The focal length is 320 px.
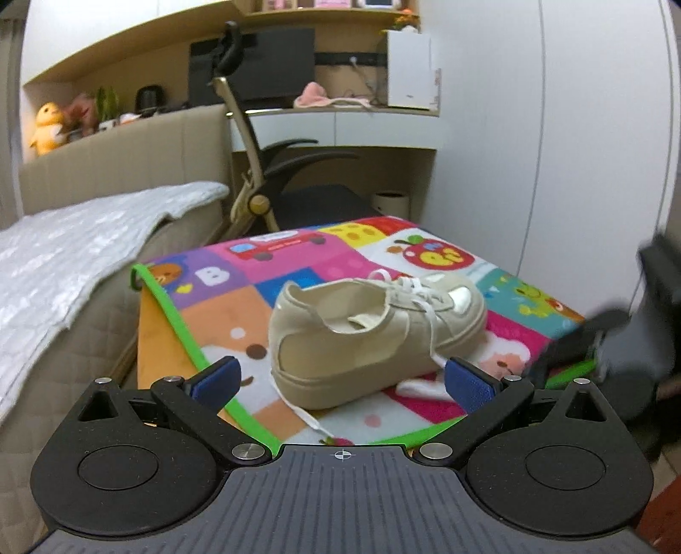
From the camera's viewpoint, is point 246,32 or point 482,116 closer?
point 482,116

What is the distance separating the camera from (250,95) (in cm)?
136.0

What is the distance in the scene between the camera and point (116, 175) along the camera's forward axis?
1083 millimetres

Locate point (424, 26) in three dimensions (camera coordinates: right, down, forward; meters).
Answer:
(0.383, -1.218, 1.106)

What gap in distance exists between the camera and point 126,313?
52.1 centimetres

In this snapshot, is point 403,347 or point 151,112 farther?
point 151,112

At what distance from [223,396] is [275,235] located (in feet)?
1.393

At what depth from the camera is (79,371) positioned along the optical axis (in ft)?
1.254

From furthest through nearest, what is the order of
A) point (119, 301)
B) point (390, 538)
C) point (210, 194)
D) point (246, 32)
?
point (246, 32) → point (210, 194) → point (119, 301) → point (390, 538)

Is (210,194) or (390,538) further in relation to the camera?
(210,194)

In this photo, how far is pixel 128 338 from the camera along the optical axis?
526mm

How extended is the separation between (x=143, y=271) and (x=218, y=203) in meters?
0.794

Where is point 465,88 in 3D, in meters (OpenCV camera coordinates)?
(0.434, -0.686, 0.911)

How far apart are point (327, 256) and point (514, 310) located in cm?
28.4

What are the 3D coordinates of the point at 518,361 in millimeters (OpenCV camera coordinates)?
(193, 89, 304)

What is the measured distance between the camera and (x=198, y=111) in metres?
1.039

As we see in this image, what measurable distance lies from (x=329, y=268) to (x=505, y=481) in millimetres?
419

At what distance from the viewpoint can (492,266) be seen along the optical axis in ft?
1.629

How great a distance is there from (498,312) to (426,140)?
3.570ft

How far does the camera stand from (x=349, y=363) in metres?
0.239

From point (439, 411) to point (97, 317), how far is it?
1.857 ft

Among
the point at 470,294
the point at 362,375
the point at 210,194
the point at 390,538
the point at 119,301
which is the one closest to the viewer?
the point at 390,538

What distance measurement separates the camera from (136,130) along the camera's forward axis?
3.335 feet
